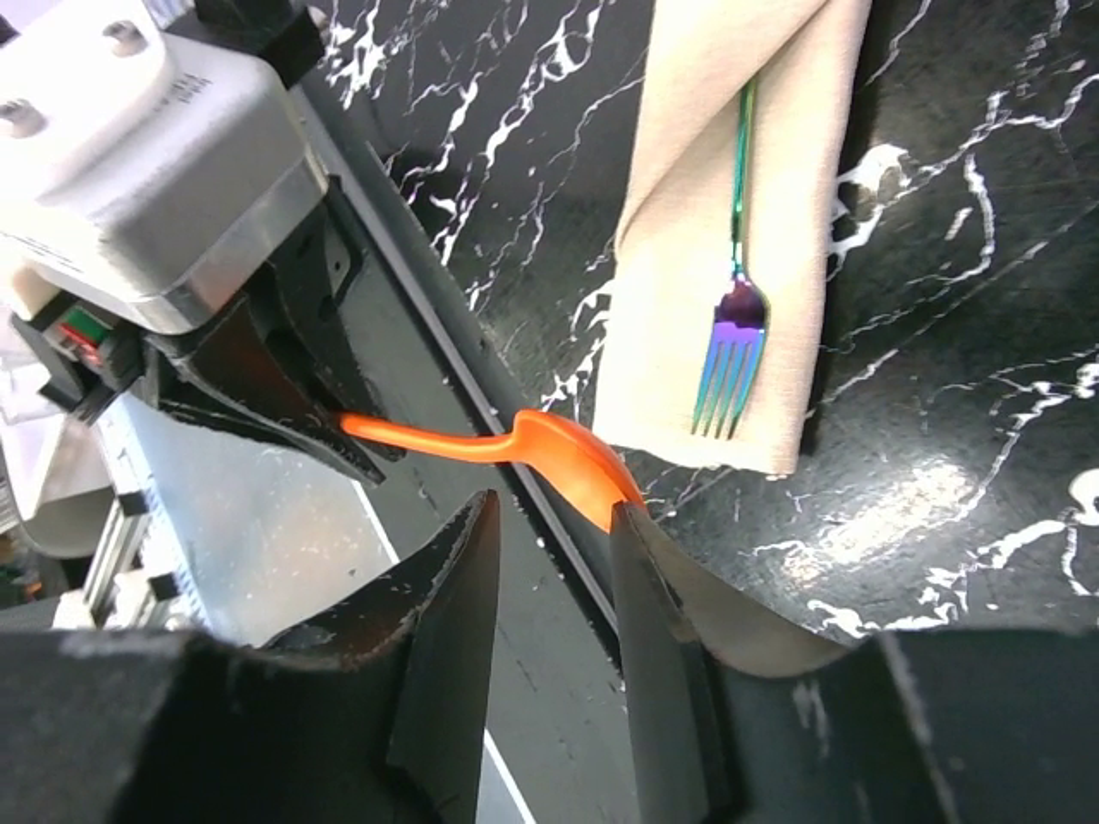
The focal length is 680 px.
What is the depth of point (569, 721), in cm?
37.0
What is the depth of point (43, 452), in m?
1.16
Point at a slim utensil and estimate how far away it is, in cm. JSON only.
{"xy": [739, 335], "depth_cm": 26.1}
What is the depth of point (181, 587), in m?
0.71
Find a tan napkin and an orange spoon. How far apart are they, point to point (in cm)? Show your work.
Tan napkin: pixel (708, 43), depth ≈ 24.6 cm
Orange spoon: pixel (581, 467), depth ≈ 16.1 cm
Gap in the image plane ≈ 15.8 cm
Depth gap = 24.6 - 16.1 = 8.5 cm
Distance = sqrt(gap in the image plane^2 + depth gap^2) = sqrt(15.8^2 + 8.5^2) = 17.9 cm
